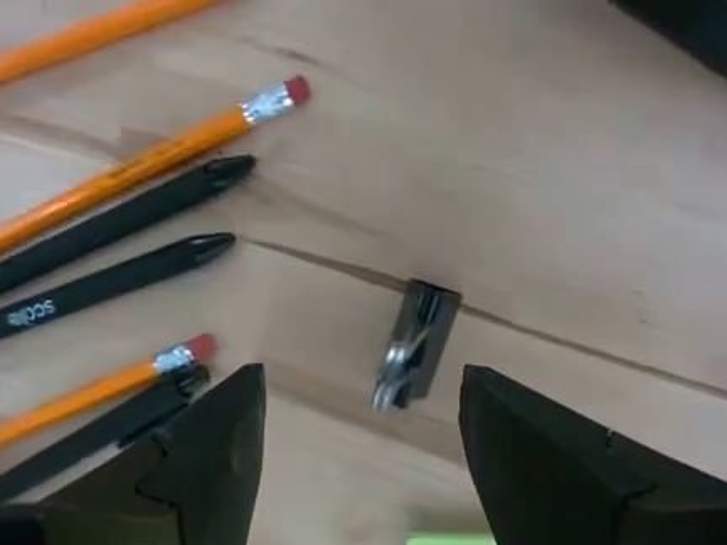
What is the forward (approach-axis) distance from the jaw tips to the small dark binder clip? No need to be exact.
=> Looks like 4 cm.
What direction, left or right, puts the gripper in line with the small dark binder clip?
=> Right, judging by the image.
